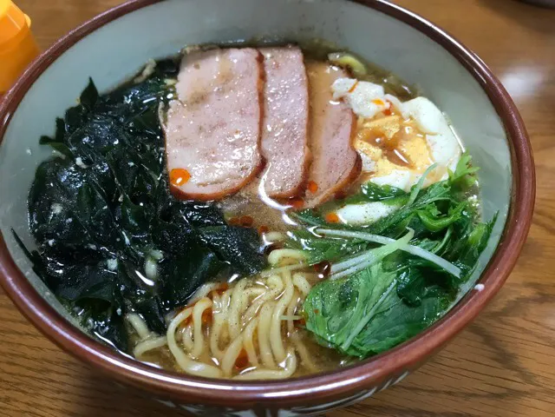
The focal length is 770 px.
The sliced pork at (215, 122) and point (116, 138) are 3.6 centimetres apart.
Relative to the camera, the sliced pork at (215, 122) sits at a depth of 28.1 centimetres.
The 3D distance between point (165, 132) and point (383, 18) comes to 8.9 centimetres.
